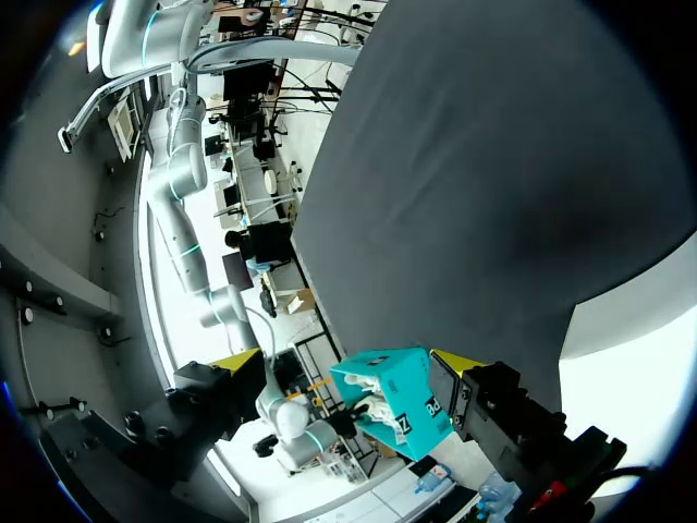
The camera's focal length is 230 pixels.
- distance between the shoebox at (405,406) and the spot at pixel (164,277): 150.1 in
- viewer distance to the spot at pixel (343,299): 34.3 in
- the shoebox at (405,406) distance from viewpoint: 18.2 in
- the spot at pixel (414,196) depth value: 17.1 in
- the spot at pixel (365,179) z-depth: 21.5 in
- the spot at pixel (404,264) camera distance: 20.5 in
- the spot at pixel (164,277) camera distance: 110.3 in
- the spot at pixel (505,206) depth estimate: 10.9 in
